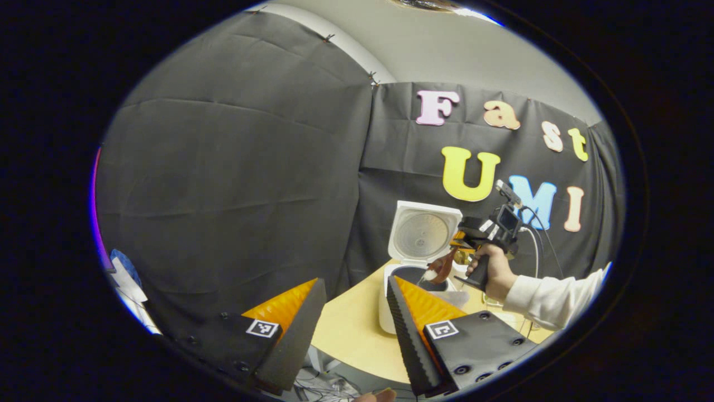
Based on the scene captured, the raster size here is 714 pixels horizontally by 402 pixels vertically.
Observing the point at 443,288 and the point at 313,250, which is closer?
the point at 443,288

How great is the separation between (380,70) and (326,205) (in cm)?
285.3

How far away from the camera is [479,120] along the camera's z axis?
32.30 inches

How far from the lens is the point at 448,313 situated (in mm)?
74

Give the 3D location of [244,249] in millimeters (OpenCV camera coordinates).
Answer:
(-451, 219, 590)

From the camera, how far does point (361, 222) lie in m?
1.192

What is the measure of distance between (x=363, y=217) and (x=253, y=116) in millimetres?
935

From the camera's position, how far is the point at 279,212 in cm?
72.5

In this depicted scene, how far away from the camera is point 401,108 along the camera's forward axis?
1.100 meters

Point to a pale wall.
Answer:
(446, 49)

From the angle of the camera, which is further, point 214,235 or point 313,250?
point 313,250

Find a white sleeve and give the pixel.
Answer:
[558,298]

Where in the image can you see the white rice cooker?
(388,316)

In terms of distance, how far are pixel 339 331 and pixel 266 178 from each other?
679 mm

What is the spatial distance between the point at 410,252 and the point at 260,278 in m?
0.670

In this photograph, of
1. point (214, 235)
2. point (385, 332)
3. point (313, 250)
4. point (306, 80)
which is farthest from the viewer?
point (313, 250)

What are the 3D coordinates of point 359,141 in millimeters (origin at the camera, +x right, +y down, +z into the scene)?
(17, -461, 1148)

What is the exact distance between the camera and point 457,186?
0.903 metres

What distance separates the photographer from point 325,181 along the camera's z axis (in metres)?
0.941

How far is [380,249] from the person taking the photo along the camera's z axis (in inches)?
44.61
